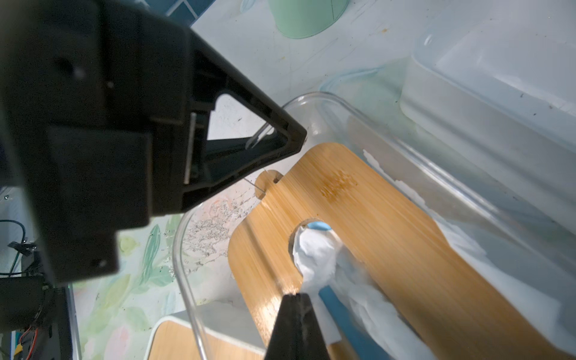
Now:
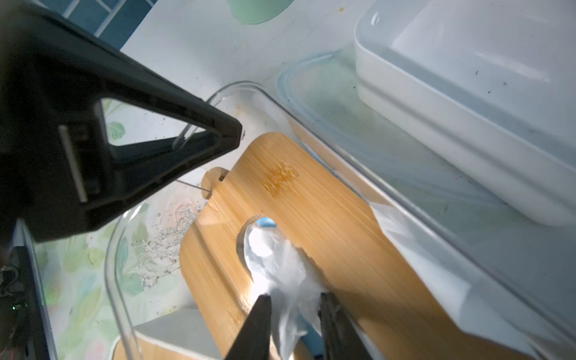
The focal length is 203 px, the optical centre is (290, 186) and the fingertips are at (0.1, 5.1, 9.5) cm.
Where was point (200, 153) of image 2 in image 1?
[270, 153]
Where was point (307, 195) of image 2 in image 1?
[366, 204]
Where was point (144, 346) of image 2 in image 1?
[183, 332]
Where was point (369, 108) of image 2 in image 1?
[411, 121]
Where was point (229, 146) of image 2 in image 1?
[292, 150]
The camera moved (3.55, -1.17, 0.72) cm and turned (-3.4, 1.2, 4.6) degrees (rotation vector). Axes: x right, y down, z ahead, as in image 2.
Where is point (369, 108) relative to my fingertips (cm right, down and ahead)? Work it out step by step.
Same point in image 1: (411, 121)
Lens distortion: small
With the camera's turn undone = (411, 121) rotated by (3.4, -1.2, -4.6) degrees = (402, 99)
Shift in x = 402 − 369 = 33 px
Pixels from centre = 402 − 290 = 112 px
Depth = (focal length × move right − pixels from centre × move ahead) / shift = (203 × 3.55 − 112 × 0.72) / 33 = (720.65 − 80.64) / 33 = 640.01 / 33 = 19.4 cm
Right of the camera ≈ 7.6 cm
Down from the camera ≈ -7.0 cm
Offset = (right, down, depth) − fingertips = (7.6, -7.0, 19.4) − (0.1, 5.1, 9.5) = (7.5, -12.1, 9.9) cm
Between the fingers? no
